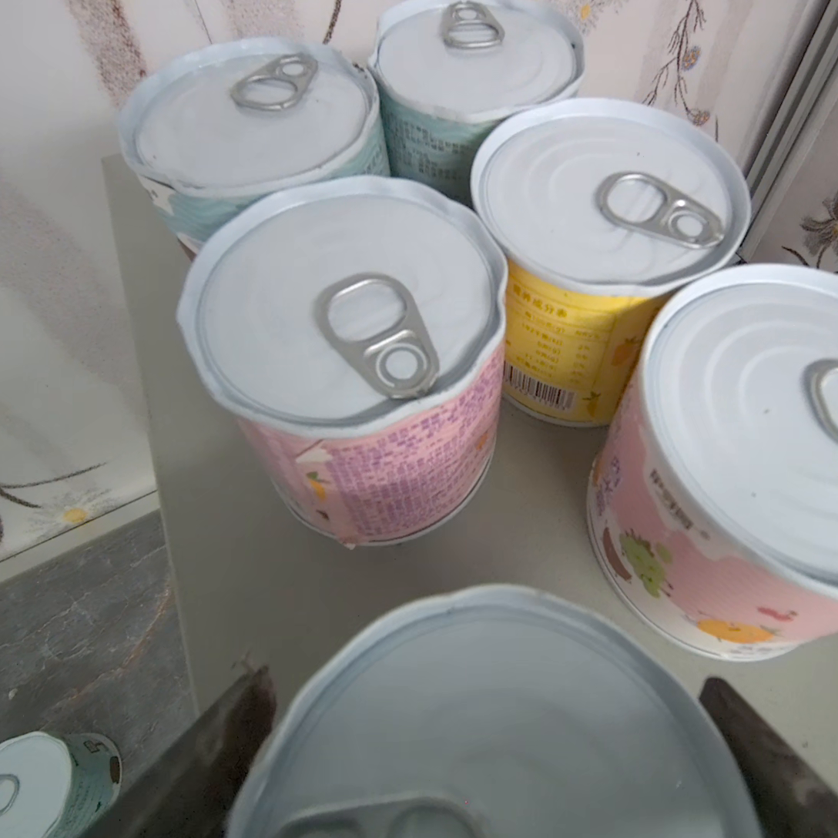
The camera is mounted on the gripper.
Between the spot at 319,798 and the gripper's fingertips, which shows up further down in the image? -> The spot at 319,798 is further down in the image.
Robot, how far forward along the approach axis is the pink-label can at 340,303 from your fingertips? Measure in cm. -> 5.4 cm or so.
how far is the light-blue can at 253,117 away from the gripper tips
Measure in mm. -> It measures 158 mm.
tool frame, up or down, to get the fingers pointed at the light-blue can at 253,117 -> Go up.
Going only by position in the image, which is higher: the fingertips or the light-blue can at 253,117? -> In the image, the light-blue can at 253,117 appears higher than the fingertips.
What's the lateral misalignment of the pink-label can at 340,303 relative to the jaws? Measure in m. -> Close to 0.031 m to the left.
